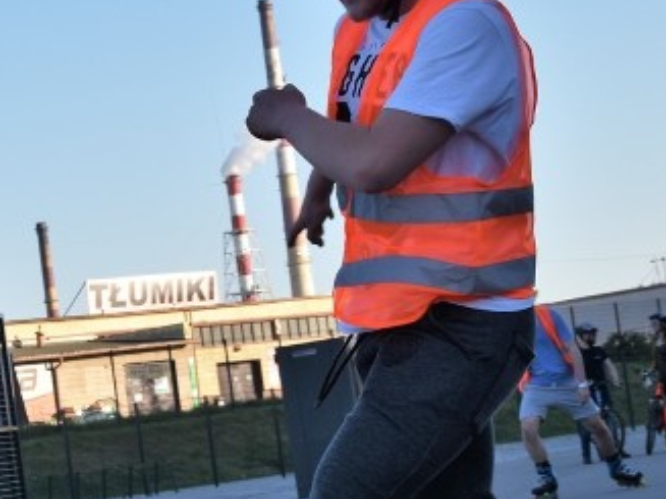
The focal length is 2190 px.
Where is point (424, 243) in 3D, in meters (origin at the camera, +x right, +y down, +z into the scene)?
(0.17, -0.01, 4.15)

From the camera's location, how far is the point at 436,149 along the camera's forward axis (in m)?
4.12

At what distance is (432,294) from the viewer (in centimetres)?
411

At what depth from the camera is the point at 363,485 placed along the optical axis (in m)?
4.06

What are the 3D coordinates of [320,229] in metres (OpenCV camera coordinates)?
(-0.03, -0.04, 4.68)

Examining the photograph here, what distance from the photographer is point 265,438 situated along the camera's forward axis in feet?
183

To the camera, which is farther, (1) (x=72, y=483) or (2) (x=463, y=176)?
(1) (x=72, y=483)

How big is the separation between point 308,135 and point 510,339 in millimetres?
561

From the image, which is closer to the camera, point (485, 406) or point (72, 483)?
point (485, 406)

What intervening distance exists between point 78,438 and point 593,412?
3887 cm

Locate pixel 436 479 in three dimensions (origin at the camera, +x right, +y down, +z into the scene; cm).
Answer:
(20, 45, 428)

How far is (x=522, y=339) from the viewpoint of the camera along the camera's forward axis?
4.24 meters

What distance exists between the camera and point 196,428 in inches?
2325

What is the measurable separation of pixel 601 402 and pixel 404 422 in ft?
67.9

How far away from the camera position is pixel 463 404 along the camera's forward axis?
4.11 m

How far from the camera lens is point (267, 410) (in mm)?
59684

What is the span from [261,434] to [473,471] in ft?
172

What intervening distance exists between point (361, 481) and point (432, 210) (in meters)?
0.53

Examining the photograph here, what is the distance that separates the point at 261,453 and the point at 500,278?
50.2 metres

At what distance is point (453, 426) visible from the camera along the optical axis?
412 cm
